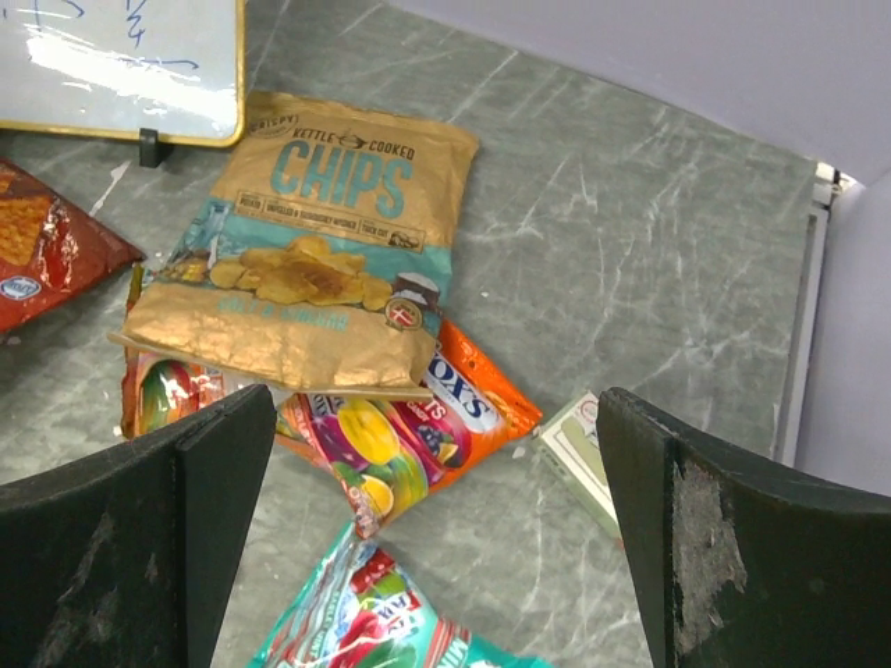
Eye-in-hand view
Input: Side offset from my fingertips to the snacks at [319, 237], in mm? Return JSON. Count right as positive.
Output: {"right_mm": -107}
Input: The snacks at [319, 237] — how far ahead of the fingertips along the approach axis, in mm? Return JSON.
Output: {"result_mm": 254}
